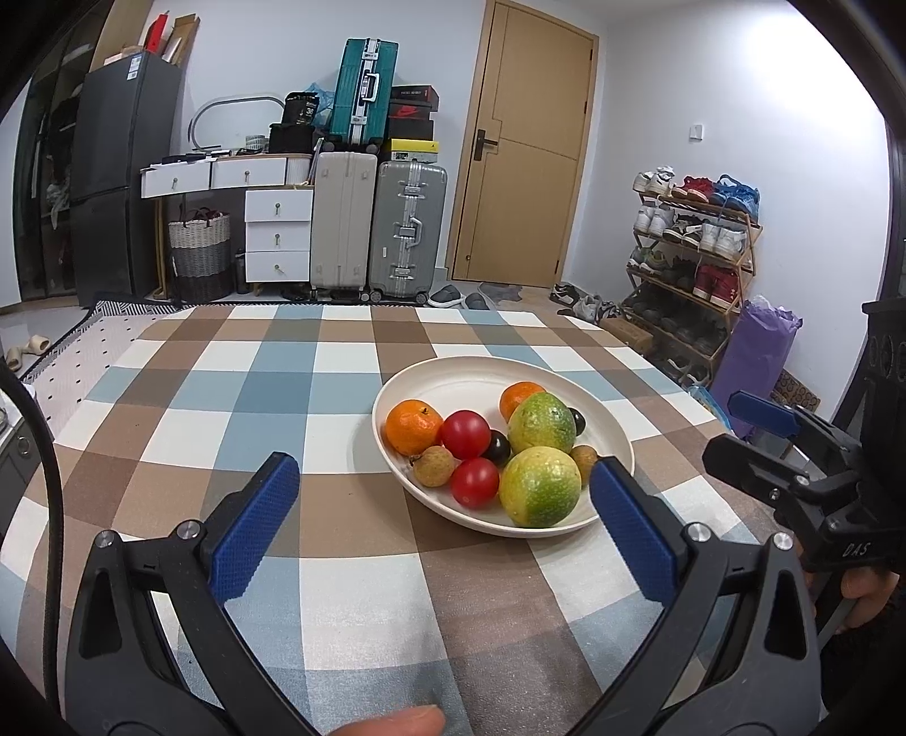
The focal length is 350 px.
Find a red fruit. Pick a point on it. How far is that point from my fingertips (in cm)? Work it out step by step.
Where the fingertips would meet: at (443, 445), depth: about 13.1 cm
Red fruit: at (464, 435), depth: about 26.7 cm
Ahead = object depth - fingertip depth = 26.7 - 13.1 = 13.6 cm
Right of the fingertips: about 1.6 cm
Down from the fingertips: about 2.8 cm
Straight-line distance = sqrt(ahead^2 + right^2 + down^2) = sqrt(13.6^2 + 1.6^2 + 2.8^2) = 14.0 cm
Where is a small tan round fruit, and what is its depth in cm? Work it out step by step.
Pixel: (435, 466)
Edges: (422, 454), (448, 480)
Size in the image = sqrt((448 - 422)^2 + (480 - 454)^2) = 37 px
Real size: about 2.8 cm
Depth = focal length * real size / size in the image = 350 * 2.8 / 37 = 26.5 cm
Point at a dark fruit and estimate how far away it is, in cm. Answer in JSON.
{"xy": [498, 450], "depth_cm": 27.9}
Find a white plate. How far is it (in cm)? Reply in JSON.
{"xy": [467, 381], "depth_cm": 39.4}
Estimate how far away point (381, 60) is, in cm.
146.7
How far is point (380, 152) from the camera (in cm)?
184.1
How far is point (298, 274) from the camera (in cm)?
187.9
